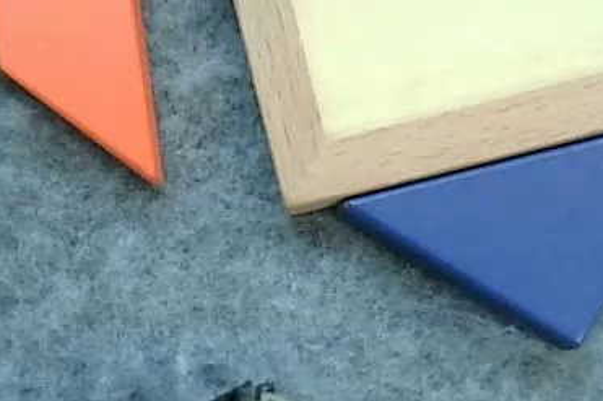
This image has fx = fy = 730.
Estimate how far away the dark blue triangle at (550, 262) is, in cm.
12.4
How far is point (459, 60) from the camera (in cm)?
13.3
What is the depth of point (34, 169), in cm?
13.5
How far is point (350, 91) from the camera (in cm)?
13.3
